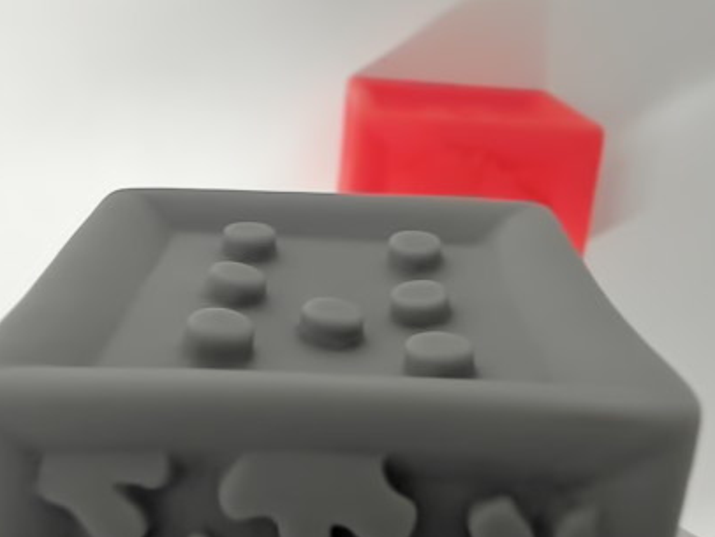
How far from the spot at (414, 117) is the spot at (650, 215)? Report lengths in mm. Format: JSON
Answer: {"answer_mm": 94}
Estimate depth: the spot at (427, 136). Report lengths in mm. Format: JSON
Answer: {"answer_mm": 189}
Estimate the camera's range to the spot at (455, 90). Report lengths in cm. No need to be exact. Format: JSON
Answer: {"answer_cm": 23}
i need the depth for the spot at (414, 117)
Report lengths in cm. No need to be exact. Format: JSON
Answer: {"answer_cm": 19}
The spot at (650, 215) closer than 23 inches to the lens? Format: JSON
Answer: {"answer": true}
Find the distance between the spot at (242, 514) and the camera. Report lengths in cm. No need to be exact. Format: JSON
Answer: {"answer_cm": 7}
